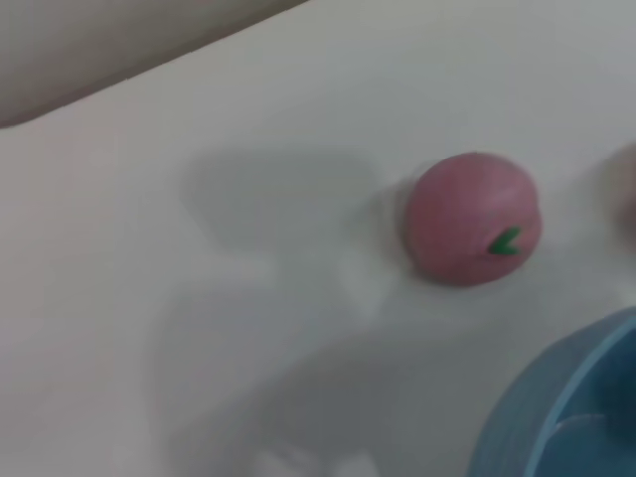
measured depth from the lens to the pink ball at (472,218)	0.27 m
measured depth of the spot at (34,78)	0.34 m
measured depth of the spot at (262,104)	0.34 m
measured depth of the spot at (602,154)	0.34 m
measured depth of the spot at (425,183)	0.29 m
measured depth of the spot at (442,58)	0.35 m
